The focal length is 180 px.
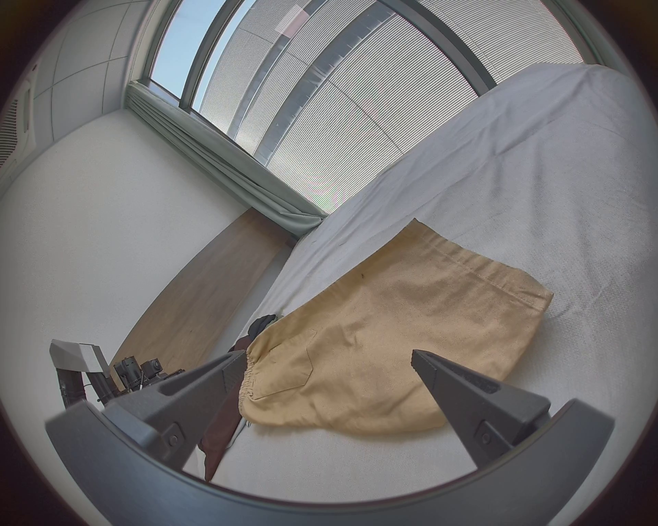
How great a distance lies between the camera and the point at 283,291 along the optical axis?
0.717 metres

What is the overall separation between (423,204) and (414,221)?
0.110m

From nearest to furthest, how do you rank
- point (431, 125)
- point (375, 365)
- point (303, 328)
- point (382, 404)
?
1. point (382, 404)
2. point (375, 365)
3. point (303, 328)
4. point (431, 125)

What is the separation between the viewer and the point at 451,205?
0.859 ft

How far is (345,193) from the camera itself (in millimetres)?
1173

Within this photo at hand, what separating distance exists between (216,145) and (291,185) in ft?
2.051

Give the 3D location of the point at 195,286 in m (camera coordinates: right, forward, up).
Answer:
(-0.729, 0.839, -0.132)

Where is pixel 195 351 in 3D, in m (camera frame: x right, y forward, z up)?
(-0.651, 0.693, -0.435)

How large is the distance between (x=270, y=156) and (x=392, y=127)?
2.710 feet

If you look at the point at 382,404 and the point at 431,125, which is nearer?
the point at 382,404

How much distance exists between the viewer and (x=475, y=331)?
11.3 centimetres

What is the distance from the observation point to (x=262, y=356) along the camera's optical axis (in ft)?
1.171

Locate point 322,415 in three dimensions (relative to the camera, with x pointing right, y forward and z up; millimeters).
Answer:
(-6, 169, -179)

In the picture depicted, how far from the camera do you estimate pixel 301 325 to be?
0.343 m

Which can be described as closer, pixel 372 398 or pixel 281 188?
pixel 372 398

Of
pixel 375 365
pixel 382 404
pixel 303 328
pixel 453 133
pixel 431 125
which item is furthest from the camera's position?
pixel 431 125

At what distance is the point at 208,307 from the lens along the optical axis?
2.735ft

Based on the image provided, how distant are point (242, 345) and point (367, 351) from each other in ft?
1.520

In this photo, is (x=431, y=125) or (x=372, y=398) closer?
(x=372, y=398)

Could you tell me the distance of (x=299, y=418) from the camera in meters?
0.194

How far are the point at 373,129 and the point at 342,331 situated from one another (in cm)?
108.8

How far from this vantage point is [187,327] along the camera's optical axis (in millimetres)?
723

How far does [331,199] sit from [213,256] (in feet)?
2.862
